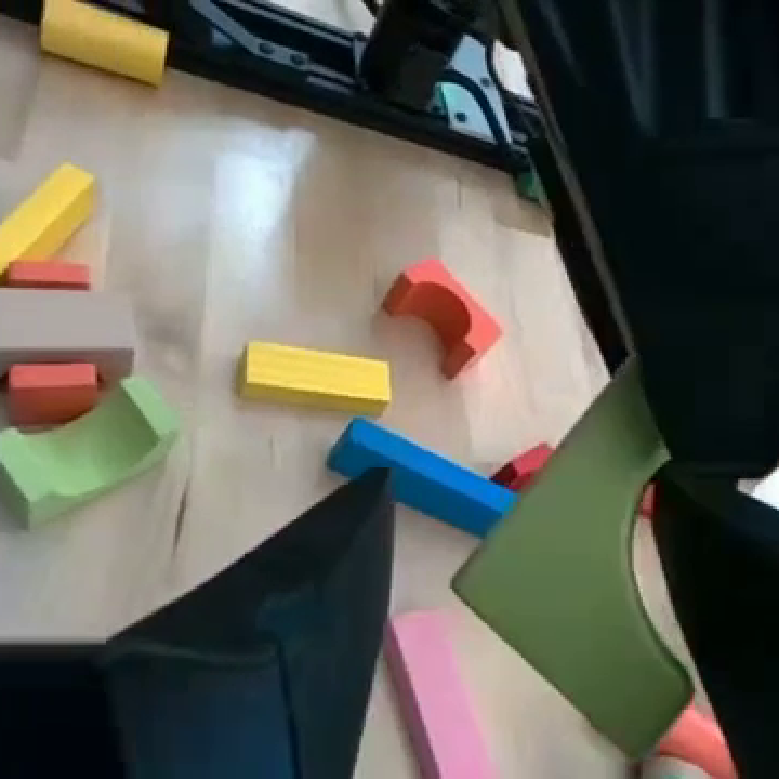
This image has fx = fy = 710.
length the yellow block seen at (291, 375) please
Roughly is fine. Say it as you would aloud.

seven centimetres

The yellow block seen at (291, 375) width? Roughly is fine. Say it as you would aloud.

three centimetres

